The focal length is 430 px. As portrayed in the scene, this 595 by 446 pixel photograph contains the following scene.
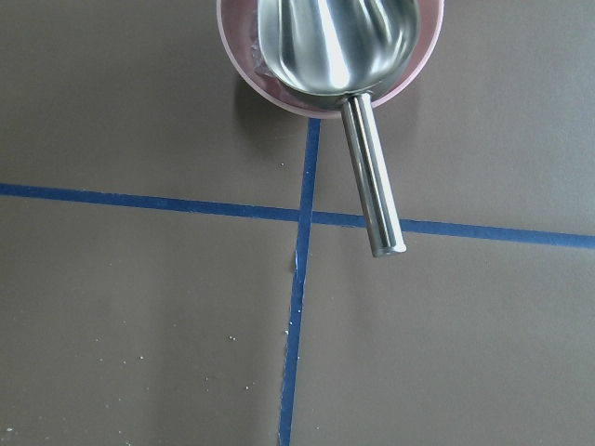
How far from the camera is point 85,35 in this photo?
36.5 cm

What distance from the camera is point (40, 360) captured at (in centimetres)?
36.0

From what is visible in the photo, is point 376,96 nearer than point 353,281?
Yes

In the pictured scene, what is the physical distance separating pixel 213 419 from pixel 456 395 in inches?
7.72

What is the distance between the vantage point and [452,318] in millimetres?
343

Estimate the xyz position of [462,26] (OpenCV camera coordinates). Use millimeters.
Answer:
(133, -158, 348)

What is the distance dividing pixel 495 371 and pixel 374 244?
18.6 centimetres

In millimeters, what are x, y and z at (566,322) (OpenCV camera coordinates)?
(211, 80, 338)

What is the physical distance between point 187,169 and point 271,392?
19.5cm

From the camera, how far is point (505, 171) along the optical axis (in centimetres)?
34.3

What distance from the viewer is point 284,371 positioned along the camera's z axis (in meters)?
0.348

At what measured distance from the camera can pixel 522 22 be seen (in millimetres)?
345

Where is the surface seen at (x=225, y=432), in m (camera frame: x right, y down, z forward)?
(-0.060, 0.172, 0.350)

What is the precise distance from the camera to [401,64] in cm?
26.1

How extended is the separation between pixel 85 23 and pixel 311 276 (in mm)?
288

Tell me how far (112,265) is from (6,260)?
0.302 feet

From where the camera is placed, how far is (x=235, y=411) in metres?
0.350

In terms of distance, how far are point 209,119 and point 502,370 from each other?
0.311 meters

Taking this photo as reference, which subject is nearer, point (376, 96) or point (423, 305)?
point (376, 96)

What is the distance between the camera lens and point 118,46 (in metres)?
0.363

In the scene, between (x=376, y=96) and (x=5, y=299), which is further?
(x=5, y=299)
